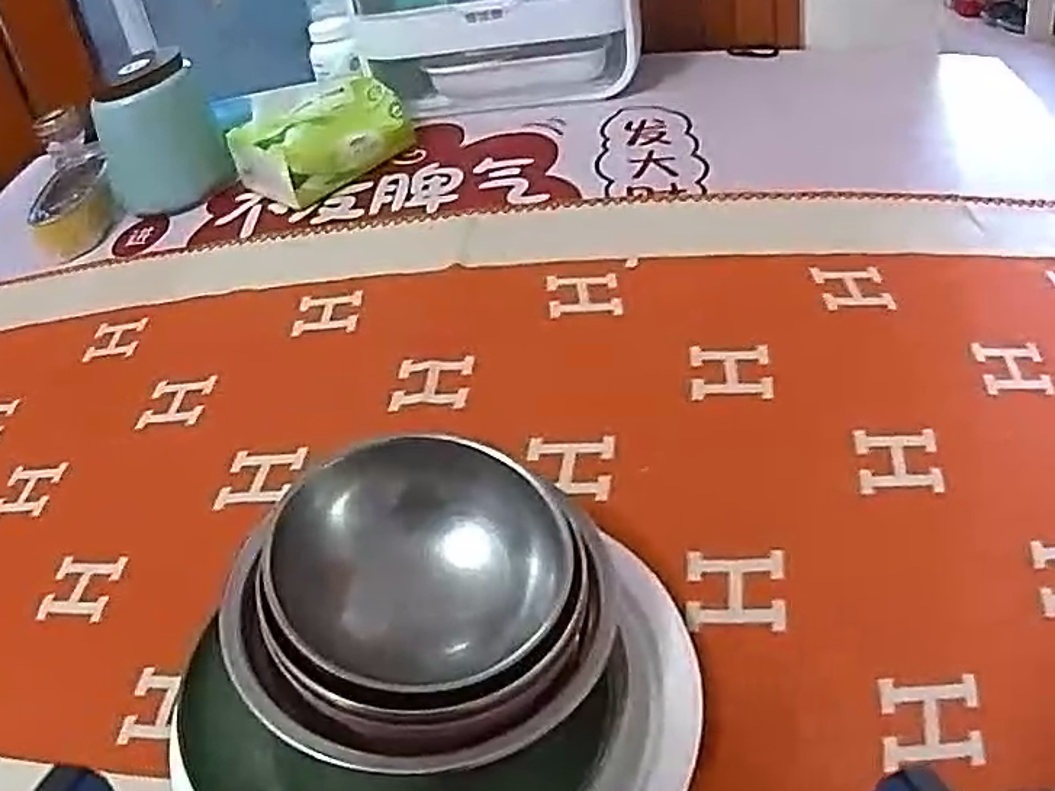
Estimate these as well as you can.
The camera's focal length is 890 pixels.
Sorting the image centre and the teal canister by x ascending, which comes first, the object or the centre?
the object

In which direction, right or left, would the teal canister travel across the frame if it were taken away from the middle?
left

